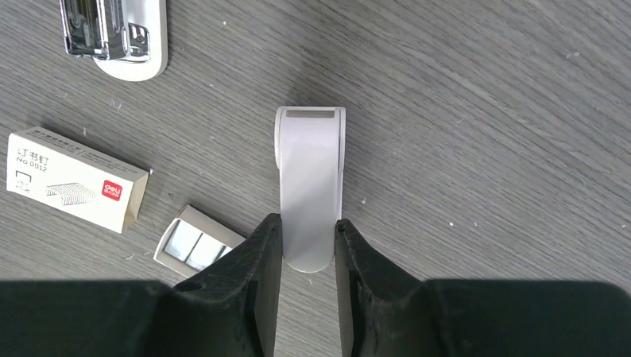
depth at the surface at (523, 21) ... 13.3cm
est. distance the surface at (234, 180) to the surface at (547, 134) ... 14.2cm
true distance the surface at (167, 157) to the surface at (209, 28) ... 6.3cm
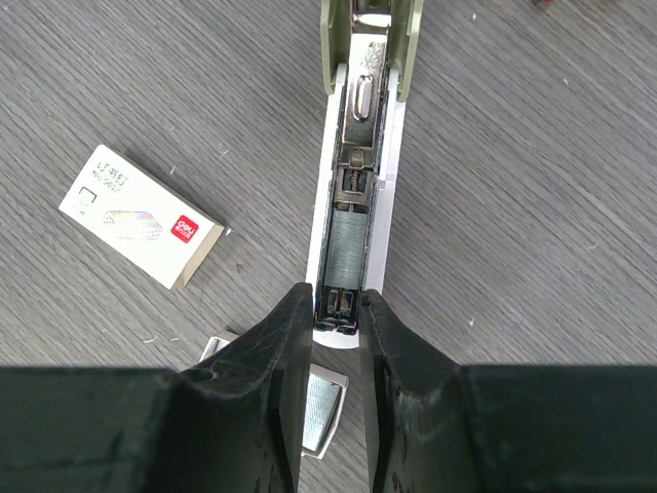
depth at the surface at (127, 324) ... 18.7cm
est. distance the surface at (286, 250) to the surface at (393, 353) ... 10.0cm
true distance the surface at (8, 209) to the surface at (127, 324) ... 7.2cm
